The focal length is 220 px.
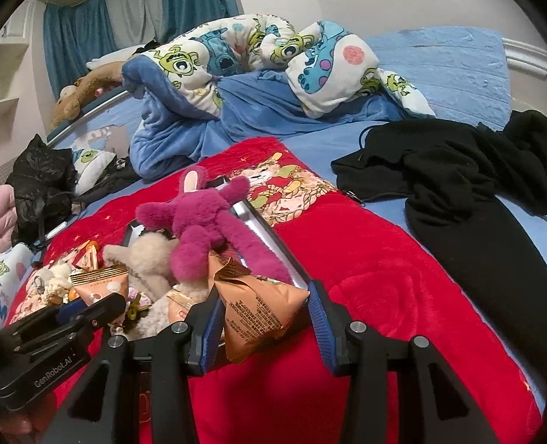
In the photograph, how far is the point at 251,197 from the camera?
1.289 ft

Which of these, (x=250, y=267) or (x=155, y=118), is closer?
(x=250, y=267)

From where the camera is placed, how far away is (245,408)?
118 millimetres

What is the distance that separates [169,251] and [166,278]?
0.030 metres

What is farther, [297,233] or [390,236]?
[297,233]

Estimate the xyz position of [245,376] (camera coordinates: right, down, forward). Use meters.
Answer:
(-0.021, 0.121, 0.142)

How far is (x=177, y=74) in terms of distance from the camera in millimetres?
595

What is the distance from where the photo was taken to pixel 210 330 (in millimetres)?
78

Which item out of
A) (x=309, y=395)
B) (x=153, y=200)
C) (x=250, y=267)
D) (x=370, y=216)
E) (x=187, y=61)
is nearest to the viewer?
(x=309, y=395)

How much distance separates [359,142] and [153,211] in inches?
19.89

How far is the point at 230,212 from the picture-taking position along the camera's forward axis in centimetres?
25.1

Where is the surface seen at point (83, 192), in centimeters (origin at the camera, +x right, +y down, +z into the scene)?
(-102.2, -16.7, 86.1)

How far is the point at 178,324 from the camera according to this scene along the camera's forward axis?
7.5 centimetres

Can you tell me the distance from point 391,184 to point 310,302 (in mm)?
280

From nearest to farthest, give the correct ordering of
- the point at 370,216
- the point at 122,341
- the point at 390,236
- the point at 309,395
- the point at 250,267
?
the point at 122,341 → the point at 309,395 → the point at 250,267 → the point at 390,236 → the point at 370,216

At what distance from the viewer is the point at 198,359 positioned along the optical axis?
0.203ft

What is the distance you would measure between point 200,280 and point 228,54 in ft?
3.271

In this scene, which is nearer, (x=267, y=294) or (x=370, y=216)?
(x=267, y=294)

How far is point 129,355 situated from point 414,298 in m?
0.191

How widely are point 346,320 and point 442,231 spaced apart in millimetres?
208

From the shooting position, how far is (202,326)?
0.077m

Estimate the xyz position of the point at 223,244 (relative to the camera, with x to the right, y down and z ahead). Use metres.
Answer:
(-0.053, 0.023, 0.228)

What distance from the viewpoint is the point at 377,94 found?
691 millimetres
